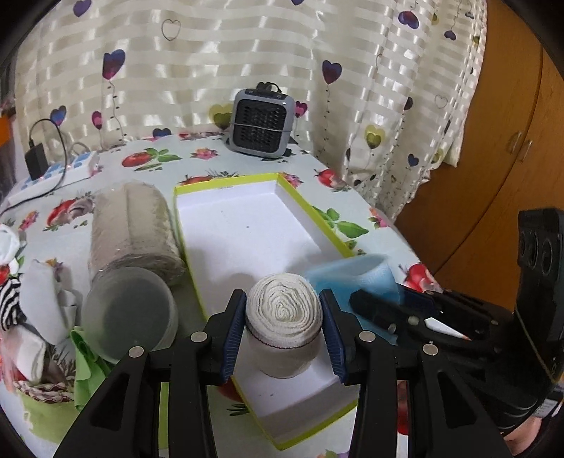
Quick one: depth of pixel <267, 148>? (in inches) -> 15.3 inches
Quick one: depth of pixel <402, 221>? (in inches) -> 35.0 inches
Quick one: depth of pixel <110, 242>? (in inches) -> 5.1 inches
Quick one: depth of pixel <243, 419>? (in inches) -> 4.7 inches
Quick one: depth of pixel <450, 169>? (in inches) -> 25.5 inches
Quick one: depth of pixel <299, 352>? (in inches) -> 4.2 inches
